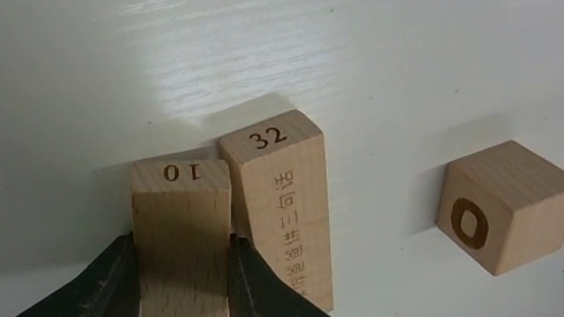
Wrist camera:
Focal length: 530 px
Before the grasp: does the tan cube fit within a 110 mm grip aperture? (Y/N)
Y

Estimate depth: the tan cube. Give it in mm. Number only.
162

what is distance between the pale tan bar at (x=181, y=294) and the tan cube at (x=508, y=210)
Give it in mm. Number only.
104

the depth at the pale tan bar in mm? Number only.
143

